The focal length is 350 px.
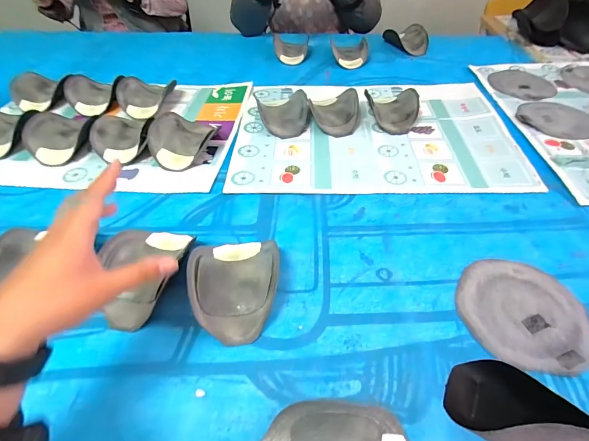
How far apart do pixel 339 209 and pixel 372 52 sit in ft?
2.380

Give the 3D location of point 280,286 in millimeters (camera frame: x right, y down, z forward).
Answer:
(-17, 86, 458)

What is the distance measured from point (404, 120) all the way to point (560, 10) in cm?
81.9

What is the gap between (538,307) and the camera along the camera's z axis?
16.38 inches

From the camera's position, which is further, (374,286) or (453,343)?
(374,286)

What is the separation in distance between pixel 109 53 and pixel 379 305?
116.7 cm

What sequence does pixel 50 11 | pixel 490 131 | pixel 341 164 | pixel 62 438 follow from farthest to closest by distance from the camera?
pixel 50 11, pixel 490 131, pixel 341 164, pixel 62 438

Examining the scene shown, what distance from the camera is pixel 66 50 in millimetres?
1122

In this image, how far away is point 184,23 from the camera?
167.7 cm

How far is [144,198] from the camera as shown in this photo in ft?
1.976

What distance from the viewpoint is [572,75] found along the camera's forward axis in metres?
0.885

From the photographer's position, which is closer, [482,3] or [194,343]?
[194,343]

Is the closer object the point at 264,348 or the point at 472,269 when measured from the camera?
the point at 264,348

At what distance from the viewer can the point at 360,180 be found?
1.972ft

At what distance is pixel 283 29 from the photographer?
1240mm

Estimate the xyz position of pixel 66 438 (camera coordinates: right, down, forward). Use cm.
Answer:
(-21.5, 20.7, 34.6)

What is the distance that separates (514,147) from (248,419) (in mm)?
647

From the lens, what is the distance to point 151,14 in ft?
4.842

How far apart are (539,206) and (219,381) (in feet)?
1.762

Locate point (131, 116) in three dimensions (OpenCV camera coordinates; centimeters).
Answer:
(-35.2, -22.8, 78.8)

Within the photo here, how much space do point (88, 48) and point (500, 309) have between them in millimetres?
1326

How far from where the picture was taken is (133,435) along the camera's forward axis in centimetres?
34.5

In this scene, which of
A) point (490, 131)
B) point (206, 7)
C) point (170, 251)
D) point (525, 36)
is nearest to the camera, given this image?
point (170, 251)
